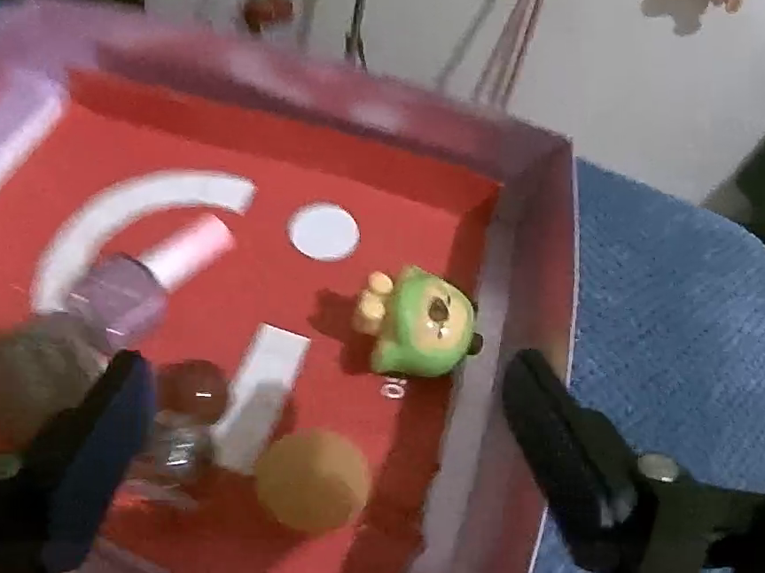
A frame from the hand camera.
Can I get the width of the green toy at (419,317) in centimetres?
about 4.7cm

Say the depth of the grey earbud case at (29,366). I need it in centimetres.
about 17.9cm

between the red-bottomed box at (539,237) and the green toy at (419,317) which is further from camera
the red-bottomed box

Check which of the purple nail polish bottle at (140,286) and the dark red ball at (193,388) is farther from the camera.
the purple nail polish bottle

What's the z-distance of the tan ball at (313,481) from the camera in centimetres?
about 16.8cm

